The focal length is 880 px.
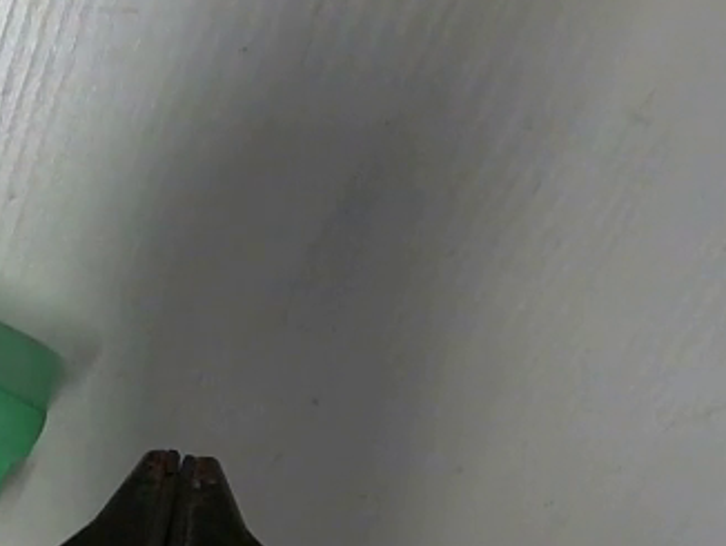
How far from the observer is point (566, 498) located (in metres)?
0.197

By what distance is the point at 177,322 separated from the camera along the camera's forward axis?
16.4 cm

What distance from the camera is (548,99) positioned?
171 millimetres

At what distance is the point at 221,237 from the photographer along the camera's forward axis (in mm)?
162

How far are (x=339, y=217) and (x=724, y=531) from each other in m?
0.120

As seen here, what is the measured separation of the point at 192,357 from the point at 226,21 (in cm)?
6.1

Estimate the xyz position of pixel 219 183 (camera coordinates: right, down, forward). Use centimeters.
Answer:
(-2.6, -1.6, 15.9)

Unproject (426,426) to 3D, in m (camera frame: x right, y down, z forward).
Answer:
(0.013, 0.032, 0.183)

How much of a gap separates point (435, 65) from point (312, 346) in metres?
0.056

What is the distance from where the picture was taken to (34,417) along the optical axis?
0.133m

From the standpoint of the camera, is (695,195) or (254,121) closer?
(254,121)

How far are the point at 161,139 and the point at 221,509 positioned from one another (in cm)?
7.2

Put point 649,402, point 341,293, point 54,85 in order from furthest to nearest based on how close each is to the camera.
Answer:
point 649,402, point 341,293, point 54,85

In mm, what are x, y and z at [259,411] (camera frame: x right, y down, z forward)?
(-21, 28, 173)

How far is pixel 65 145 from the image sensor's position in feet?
0.493

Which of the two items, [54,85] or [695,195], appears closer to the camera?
[54,85]

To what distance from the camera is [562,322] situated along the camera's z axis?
184mm

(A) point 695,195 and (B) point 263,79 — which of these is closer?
(B) point 263,79

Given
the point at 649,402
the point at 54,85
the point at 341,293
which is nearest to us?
the point at 54,85

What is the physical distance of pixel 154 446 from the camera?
169 millimetres

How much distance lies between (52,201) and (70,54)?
0.083 feet

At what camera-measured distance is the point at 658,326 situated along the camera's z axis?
0.190m

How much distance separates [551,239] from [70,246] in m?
0.092
